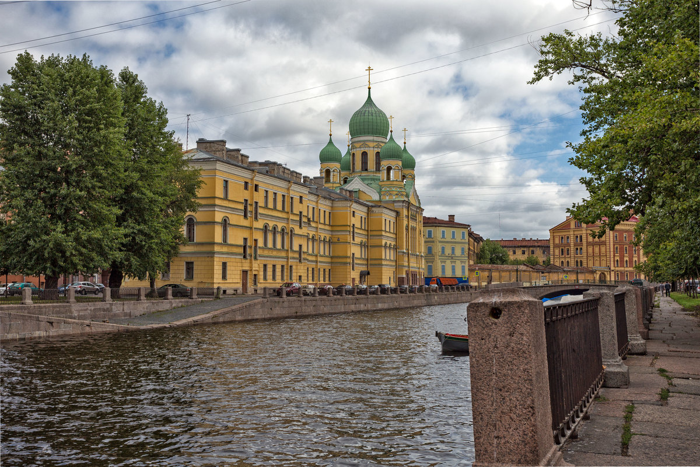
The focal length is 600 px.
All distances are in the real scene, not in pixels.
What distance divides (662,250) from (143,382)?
84.9ft

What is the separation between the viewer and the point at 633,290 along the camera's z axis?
1323cm

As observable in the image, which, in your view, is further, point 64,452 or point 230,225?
point 230,225

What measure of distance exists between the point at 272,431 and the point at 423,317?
1314 inches

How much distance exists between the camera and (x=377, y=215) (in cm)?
7525

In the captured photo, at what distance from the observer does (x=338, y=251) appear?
6819 cm

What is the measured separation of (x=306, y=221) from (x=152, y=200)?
26329 mm

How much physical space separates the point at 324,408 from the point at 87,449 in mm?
4424

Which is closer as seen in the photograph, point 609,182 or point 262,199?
point 609,182

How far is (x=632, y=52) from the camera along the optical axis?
18672 mm

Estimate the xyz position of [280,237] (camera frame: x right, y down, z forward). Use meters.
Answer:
(-6.40, 0.35, 54.91)

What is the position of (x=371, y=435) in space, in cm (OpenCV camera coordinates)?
(35, 330, 978)

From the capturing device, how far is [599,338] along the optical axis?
894 cm

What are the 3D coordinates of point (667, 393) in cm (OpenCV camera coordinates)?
(450, 227, 847)

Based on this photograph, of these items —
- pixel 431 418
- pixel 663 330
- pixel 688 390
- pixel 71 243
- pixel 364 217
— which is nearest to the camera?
pixel 688 390

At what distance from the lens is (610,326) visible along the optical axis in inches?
357

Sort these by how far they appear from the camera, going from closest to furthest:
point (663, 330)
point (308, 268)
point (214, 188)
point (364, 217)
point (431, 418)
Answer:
point (431, 418)
point (663, 330)
point (214, 188)
point (308, 268)
point (364, 217)

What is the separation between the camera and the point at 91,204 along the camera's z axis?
29281mm

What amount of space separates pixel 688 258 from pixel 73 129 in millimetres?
27813

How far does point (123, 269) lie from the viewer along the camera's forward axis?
3447cm

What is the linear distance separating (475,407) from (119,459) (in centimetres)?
619

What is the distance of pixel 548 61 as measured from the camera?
20.6m

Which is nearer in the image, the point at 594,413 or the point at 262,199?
the point at 594,413
